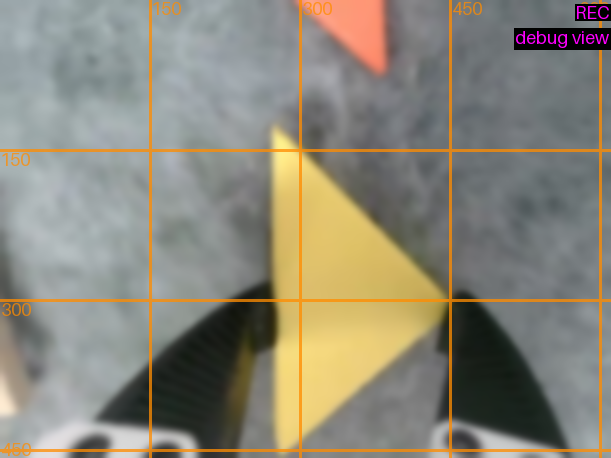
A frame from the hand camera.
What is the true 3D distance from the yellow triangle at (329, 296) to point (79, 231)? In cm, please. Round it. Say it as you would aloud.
seven centimetres
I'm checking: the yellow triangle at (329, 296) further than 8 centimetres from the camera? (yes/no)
yes
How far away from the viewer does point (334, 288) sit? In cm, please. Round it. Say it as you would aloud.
eleven centimetres
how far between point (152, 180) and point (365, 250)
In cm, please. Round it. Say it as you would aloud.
six centimetres
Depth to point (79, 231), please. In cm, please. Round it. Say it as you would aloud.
twelve centimetres
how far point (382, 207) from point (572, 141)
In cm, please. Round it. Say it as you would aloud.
five centimetres
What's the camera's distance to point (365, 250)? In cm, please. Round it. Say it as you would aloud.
eleven centimetres
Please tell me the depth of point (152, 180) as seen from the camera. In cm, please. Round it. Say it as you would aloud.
eleven centimetres
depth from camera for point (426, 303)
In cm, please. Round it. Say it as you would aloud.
eleven centimetres
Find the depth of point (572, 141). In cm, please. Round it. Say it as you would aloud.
eleven centimetres
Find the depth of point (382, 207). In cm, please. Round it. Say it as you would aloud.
eleven centimetres
